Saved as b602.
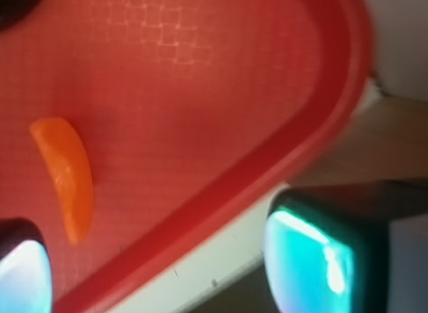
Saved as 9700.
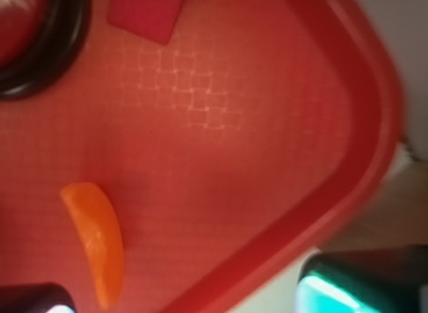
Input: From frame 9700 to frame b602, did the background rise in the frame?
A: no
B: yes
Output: B
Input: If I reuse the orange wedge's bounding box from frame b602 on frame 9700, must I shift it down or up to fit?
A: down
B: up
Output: A
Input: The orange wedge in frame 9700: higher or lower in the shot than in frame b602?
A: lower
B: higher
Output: A
